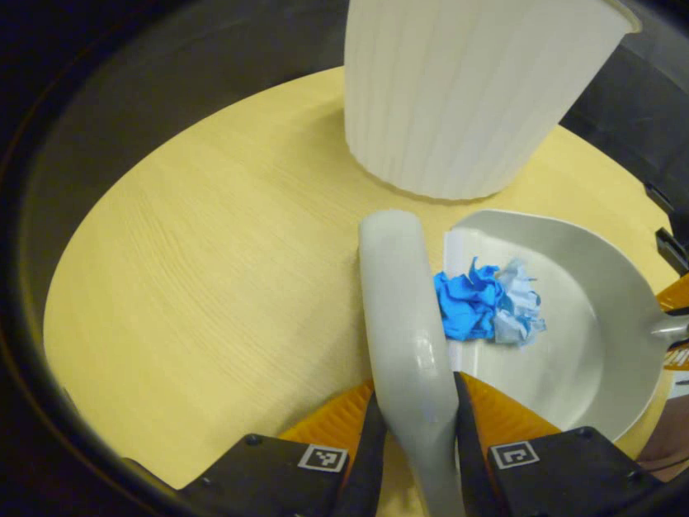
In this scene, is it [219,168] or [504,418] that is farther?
[219,168]

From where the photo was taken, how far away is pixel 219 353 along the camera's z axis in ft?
0.600

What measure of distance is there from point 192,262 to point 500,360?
27.9 centimetres

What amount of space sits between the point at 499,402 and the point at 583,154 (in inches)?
19.63

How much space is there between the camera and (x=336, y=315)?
0.196 metres

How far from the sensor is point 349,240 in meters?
0.224

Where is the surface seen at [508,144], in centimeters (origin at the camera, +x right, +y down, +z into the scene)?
(11.7, -10.0, 15.3)

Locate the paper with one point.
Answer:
(488, 301)

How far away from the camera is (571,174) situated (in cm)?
26.3

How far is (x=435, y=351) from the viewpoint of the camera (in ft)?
0.372

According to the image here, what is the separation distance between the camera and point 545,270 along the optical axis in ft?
0.628

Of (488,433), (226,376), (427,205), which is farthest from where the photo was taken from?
(427,205)

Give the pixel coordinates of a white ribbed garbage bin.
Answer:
(466,76)

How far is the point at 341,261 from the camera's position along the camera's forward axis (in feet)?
0.708

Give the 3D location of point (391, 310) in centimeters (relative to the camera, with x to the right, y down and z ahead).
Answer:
(2.2, 2.9, 12.6)

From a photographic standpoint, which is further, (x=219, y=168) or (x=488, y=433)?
(x=219, y=168)

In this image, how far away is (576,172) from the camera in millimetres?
266

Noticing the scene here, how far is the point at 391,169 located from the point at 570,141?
0.405 meters

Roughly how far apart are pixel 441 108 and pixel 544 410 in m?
0.270

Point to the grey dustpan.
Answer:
[589, 332]

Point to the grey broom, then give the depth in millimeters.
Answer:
(401,306), 125 millimeters
